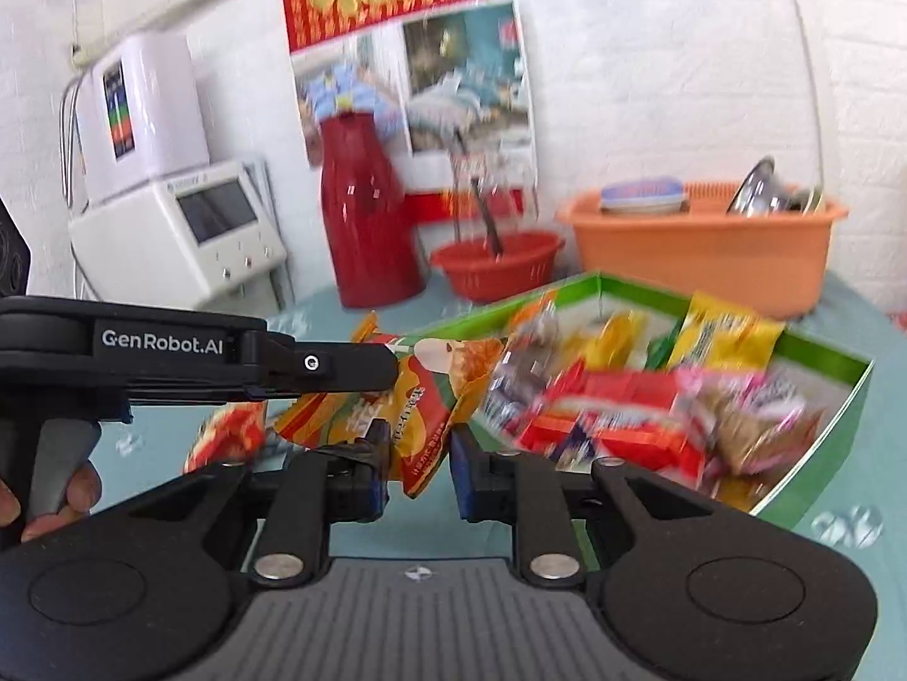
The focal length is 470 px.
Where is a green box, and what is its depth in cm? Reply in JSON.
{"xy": [820, 359], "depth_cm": 21.8}
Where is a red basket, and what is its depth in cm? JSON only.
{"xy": [480, 277], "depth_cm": 57.9}
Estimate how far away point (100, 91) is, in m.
0.667
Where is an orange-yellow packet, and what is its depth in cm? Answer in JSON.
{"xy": [441, 385], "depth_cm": 13.7}
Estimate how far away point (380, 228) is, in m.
0.667
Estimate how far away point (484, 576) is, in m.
0.055
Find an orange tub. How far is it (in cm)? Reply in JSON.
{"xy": [764, 262], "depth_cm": 35.5}
